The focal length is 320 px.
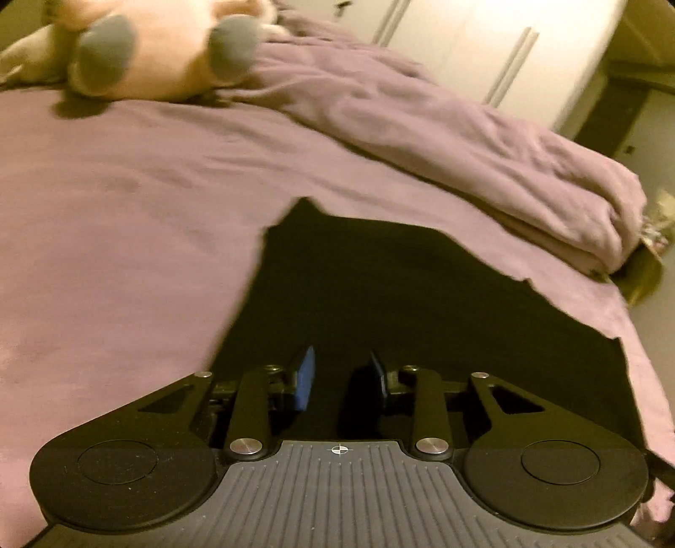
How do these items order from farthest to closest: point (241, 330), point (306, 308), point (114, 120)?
point (114, 120), point (306, 308), point (241, 330)

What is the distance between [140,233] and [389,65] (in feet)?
2.233

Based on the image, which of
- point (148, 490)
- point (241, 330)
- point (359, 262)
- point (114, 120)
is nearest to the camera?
point (148, 490)

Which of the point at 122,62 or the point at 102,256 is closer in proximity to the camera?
the point at 102,256

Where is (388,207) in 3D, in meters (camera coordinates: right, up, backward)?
(0.059, 0.081, -0.352)

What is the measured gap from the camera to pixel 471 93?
5.327 ft

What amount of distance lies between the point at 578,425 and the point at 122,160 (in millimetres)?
359

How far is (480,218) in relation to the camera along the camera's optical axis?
463 mm

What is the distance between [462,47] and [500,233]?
1.743 meters

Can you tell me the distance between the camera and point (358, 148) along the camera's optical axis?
1.580 feet

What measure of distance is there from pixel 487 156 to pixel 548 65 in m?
1.751

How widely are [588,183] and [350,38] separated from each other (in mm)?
696

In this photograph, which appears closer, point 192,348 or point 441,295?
point 192,348

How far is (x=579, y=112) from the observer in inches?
99.97

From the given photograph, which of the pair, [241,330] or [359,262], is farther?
[359,262]

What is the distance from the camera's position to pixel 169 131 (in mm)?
309

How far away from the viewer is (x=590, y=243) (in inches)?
19.23

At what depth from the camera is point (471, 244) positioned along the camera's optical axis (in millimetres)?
380

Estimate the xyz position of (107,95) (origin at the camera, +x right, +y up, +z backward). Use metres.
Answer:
(-0.315, 0.251, -0.292)

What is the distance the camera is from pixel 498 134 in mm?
557

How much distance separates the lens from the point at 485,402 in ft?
0.245

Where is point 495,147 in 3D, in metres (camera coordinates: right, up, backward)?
(0.321, 0.264, -0.542)

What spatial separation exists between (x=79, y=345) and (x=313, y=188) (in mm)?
256
